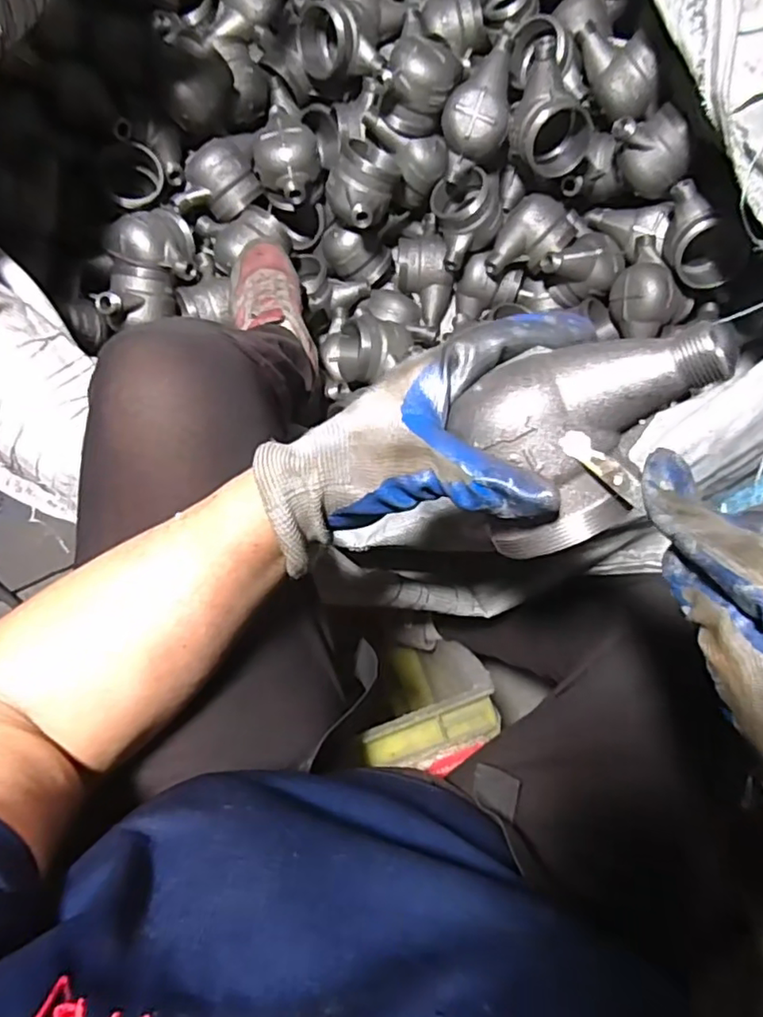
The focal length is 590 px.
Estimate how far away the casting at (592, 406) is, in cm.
27.9
